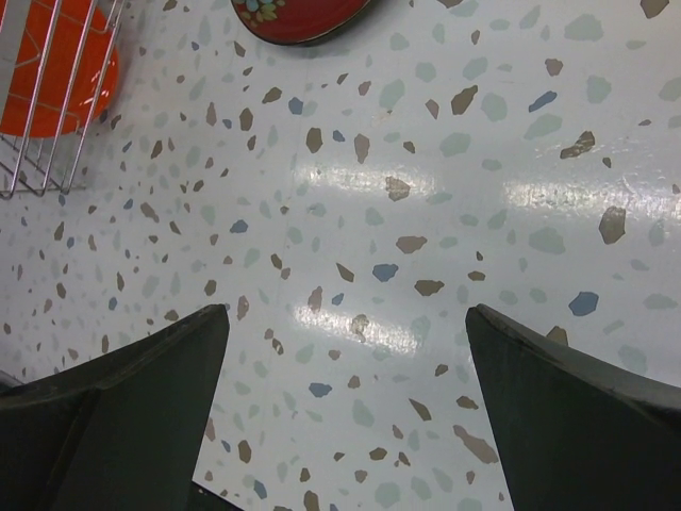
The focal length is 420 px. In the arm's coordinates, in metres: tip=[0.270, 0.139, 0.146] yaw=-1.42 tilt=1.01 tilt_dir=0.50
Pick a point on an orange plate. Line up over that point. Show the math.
Orange plate: at (69, 39)
Spot straight below the gripper: (448, 298)
Offset right in the image ≈ -0.317 m
Offset up in the image ≈ 0.225 m
Image right, in the arm's axes = (cos(yaw), sin(yaw)) = (cos(-1.42), sin(-1.42)) = (0.150, -0.989)
Image up, in the arm's axes = (-sin(yaw), cos(yaw)) = (0.989, 0.150)
Move = offset right × image right + offset up × image up = -0.317 × (0.150, -0.989) + 0.225 × (0.989, 0.150) = (0.175, 0.347) m
Target = tip + move = (0.270, 0.139) + (0.175, 0.347) = (0.445, 0.486) m
Length of the move = √(0.175² + 0.347²) = 0.389 m
Lined up before moving (within 0.02 m)? 0.389 ≥ 0.02, so no
